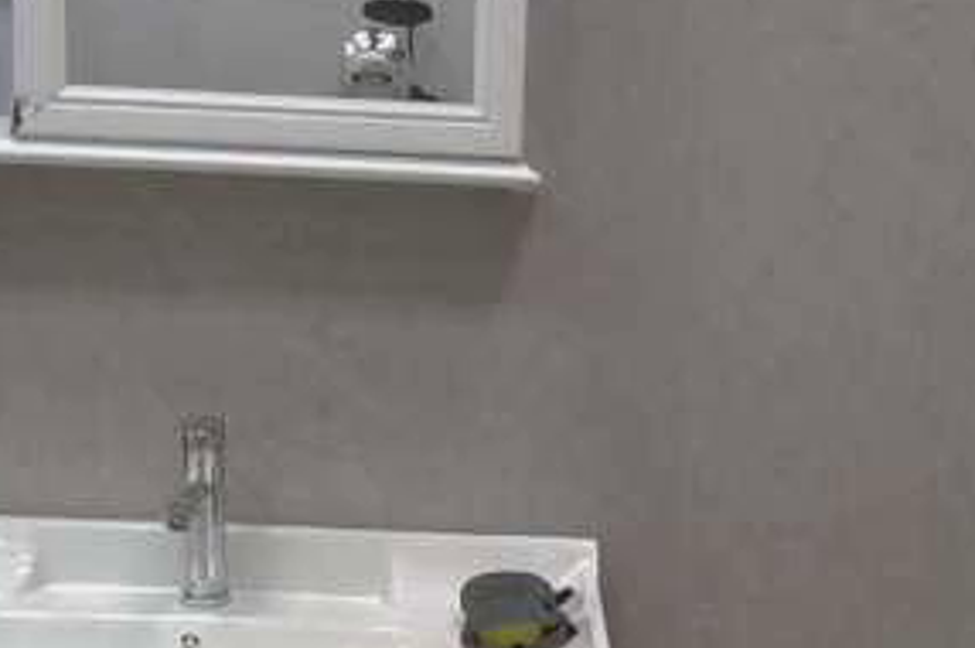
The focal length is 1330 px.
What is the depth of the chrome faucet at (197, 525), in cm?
139.4
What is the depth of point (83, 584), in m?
1.405
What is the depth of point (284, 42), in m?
1.303
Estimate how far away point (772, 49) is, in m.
1.392
